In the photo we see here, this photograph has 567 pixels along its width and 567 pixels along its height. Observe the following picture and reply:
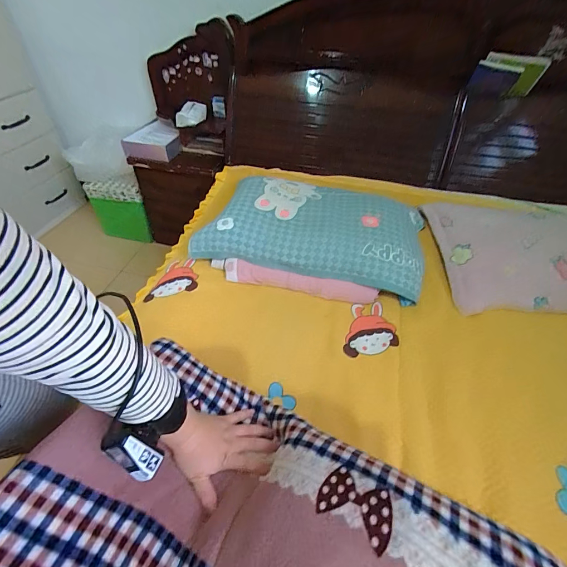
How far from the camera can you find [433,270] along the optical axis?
3.109 ft

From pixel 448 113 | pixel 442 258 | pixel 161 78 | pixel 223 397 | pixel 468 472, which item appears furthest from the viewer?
pixel 161 78

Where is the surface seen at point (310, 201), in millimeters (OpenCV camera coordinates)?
(88, -265, 1030)

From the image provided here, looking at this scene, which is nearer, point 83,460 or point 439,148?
point 83,460

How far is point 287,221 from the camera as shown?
96.1 centimetres

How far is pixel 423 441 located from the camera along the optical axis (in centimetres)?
64.5

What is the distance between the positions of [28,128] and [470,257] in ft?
6.250

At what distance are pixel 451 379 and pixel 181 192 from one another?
130.3 cm

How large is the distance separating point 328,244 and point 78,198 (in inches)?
54.78

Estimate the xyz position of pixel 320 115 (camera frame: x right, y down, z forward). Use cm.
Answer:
(14.4, -65.1, 123.1)

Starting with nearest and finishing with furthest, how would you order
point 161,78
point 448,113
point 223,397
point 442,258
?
point 223,397 < point 442,258 < point 448,113 < point 161,78

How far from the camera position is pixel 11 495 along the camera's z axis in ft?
1.119

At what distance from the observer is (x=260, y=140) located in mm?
1389

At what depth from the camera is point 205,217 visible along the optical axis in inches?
45.88

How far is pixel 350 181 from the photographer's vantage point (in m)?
1.267

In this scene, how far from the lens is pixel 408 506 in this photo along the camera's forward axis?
0.347 metres

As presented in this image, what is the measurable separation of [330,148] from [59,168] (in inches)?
51.17

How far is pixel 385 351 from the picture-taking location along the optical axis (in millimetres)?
800

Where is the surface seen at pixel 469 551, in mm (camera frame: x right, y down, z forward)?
(184, 265, 314)

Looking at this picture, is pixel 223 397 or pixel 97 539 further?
pixel 223 397

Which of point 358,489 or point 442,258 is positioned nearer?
point 358,489

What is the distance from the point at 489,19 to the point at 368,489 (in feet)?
4.722

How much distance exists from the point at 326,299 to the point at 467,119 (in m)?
1.009
